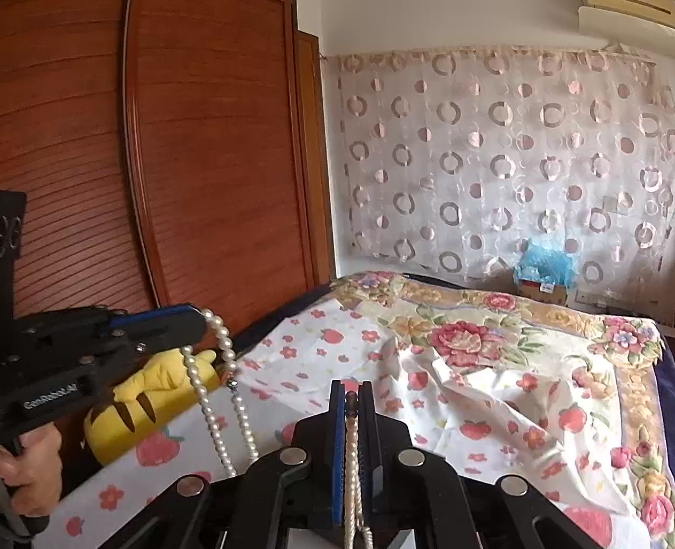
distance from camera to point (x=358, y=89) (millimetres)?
around 2009 mm

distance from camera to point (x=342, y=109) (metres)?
around 2.128 m

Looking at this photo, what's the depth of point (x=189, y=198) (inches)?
around 36.9 in

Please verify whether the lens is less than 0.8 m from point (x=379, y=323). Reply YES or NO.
NO

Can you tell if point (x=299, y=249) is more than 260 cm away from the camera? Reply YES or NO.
NO

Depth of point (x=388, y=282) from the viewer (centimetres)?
around 147.4 cm

